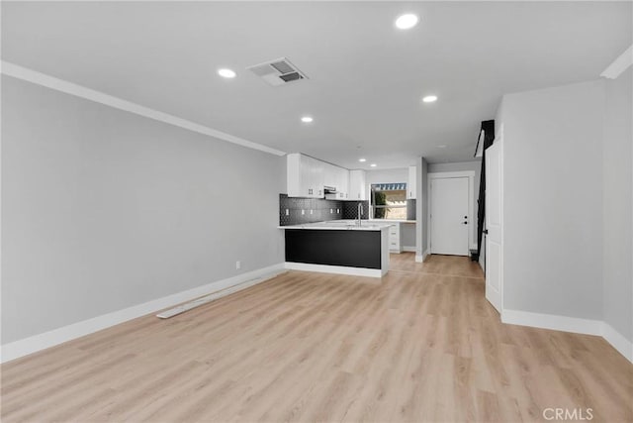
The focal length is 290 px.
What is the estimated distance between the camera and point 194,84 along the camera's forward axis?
9.01ft

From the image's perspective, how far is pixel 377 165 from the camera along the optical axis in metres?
8.01

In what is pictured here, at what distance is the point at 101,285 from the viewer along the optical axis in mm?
2963

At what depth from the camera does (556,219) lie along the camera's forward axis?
2.89m

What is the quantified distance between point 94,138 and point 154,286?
5.86 ft

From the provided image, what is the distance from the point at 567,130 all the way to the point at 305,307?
3422 mm

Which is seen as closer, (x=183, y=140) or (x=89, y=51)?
(x=89, y=51)

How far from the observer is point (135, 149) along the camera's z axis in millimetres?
3291

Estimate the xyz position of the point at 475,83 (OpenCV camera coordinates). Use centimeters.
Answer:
(153, -123, 275)

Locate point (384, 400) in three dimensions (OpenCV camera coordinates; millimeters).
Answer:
(432, 1205, 1822)

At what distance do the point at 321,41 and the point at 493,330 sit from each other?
10.2ft

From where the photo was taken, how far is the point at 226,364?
7.52 ft

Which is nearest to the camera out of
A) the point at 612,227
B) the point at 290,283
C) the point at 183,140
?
the point at 612,227

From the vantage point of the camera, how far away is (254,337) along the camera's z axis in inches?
109

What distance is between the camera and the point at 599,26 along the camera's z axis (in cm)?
187

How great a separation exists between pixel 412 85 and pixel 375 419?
2721mm

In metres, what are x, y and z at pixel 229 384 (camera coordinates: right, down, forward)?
(-0.61, 1.22, 2.01)

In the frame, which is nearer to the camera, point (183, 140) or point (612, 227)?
point (612, 227)

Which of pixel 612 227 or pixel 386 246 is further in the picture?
pixel 386 246

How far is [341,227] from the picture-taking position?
18.3ft

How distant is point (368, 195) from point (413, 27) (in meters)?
7.27

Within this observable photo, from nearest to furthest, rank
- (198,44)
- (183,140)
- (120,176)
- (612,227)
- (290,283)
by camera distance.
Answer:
(198,44), (612,227), (120,176), (183,140), (290,283)

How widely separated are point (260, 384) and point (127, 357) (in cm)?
128
